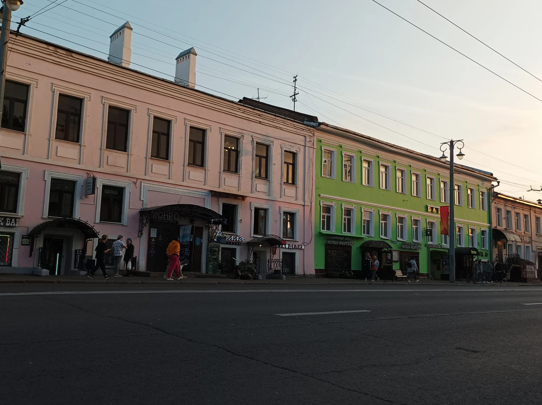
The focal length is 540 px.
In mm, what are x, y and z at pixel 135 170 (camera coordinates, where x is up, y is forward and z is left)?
(1526, 25481, 6343)

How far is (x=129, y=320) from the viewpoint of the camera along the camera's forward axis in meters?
8.62

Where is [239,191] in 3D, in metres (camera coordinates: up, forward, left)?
(0.61, 29.79, 1.73)

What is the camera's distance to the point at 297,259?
32238 millimetres

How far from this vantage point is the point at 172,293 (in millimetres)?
13407

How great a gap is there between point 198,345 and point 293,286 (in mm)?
14383

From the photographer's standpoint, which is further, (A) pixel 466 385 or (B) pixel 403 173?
(B) pixel 403 173

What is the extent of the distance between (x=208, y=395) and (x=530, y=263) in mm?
52547

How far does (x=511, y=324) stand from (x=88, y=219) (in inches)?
711

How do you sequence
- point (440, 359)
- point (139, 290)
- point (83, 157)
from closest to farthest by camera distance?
point (440, 359), point (139, 290), point (83, 157)

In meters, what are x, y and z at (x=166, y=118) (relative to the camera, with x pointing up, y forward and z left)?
(4.19, 27.01, 5.20)

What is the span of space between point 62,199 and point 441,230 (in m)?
27.5

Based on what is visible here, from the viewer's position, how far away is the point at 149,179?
25909 millimetres

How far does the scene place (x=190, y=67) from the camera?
29.9 metres

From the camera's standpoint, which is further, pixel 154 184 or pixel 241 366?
pixel 154 184

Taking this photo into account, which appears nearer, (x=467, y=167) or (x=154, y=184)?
(x=154, y=184)

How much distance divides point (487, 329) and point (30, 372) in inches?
302

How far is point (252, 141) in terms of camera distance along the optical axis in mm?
30877

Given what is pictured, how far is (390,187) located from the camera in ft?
132

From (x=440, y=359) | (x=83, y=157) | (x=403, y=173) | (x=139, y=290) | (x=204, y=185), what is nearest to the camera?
(x=440, y=359)

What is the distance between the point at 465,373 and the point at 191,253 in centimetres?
2112

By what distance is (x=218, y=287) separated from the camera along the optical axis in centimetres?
1781

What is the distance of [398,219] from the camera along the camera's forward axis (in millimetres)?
40773
